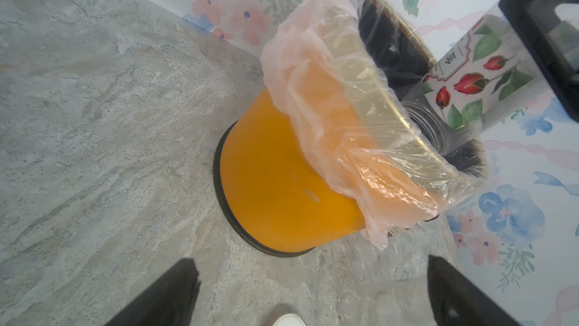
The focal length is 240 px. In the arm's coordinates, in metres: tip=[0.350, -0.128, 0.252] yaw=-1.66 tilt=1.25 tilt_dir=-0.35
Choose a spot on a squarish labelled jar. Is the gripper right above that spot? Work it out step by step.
Squarish labelled jar: pixel (467, 86)
Where the gripper would land: (168, 312)
Offset right in the image ≈ 0.083 m
Offset up in the image ≈ 0.103 m
Image right, in the arm's axes = (cos(yaw), sin(yaw)) = (cos(-1.66), sin(-1.66)) = (-0.089, -0.996)
Image up, in the arm's axes = (-sin(yaw), cos(yaw)) = (0.996, -0.089)
Move = offset right · image right + offset up · image up = 0.083 · (-0.089, -0.996) + 0.103 · (0.996, -0.089) = (0.095, -0.092) m
New position = tip + move = (0.350, -0.128) + (0.095, -0.092) = (0.445, -0.220) m
Length of the move = √(0.095² + (-0.092)²) = 0.132 m
Lined up (within 0.02 m)? 0.132 ≥ 0.02, so no
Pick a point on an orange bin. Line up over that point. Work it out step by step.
Orange bin: pixel (282, 180)
Where the gripper would land: (168, 312)
Offset right in the image ≈ 0.045 m
Offset up in the image ≈ 0.098 m
Image right, in the arm's axes = (cos(yaw), sin(yaw)) = (cos(-1.66), sin(-1.66)) = (-0.089, -0.996)
Image up, in the arm's axes = (-sin(yaw), cos(yaw)) = (0.996, -0.089)
Move = offset right · image right + offset up · image up = 0.045 · (-0.089, -0.996) + 0.098 · (0.996, -0.089) = (0.094, -0.054) m
New position = tip + move = (0.350, -0.128) + (0.094, -0.054) = (0.444, -0.182) m
Length of the move = √(0.094² + (-0.054)²) = 0.108 m
Already lined up (within 0.02 m)? 0.108 ≥ 0.02, so no
